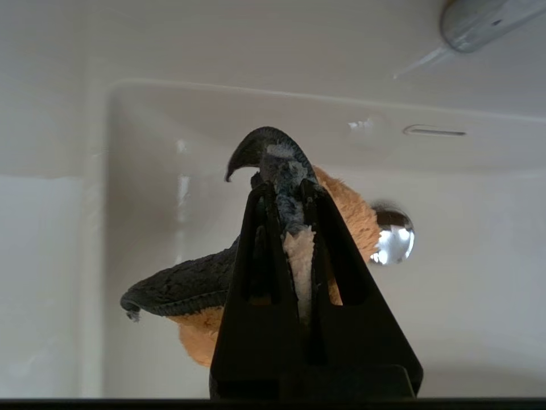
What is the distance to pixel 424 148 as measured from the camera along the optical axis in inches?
15.96

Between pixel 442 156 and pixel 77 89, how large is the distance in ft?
1.24

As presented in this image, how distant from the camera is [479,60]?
1.213 feet

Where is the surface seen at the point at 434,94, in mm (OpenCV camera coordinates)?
(152, -105, 358)

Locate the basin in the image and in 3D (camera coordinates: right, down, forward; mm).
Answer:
(488, 273), at (256, 82, 448)

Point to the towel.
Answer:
[357, 216]

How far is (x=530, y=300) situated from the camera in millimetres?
457

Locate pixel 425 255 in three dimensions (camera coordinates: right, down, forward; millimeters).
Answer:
(177, 59, 438)

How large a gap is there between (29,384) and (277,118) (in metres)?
0.32

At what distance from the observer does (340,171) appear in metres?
0.42

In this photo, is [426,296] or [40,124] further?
[426,296]

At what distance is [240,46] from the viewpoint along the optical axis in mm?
324

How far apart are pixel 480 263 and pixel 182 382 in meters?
0.36

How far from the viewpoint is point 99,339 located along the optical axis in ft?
1.03

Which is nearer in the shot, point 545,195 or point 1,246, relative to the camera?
point 1,246

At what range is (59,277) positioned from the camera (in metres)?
0.31

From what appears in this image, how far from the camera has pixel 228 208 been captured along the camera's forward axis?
38.3 cm

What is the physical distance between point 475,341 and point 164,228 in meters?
0.38
